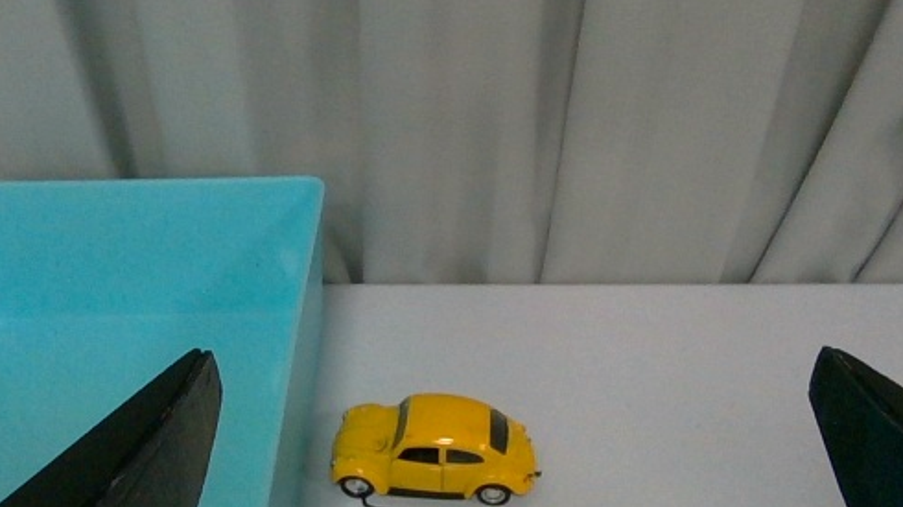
**With 40 cm more along my pointing direction, would I still be short of the yellow beetle toy located at (435, 445)?**
No.

**Need the vertical delta between the gripper's pointing axis and the yellow beetle toy located at (435, 445) in gripper coordinates. In centimetres, please.**
21.5 down

**teleop check: sideways distance from claw to the yellow beetle toy located at (435, 445)? In centimetres, please.**
1.0 to the left

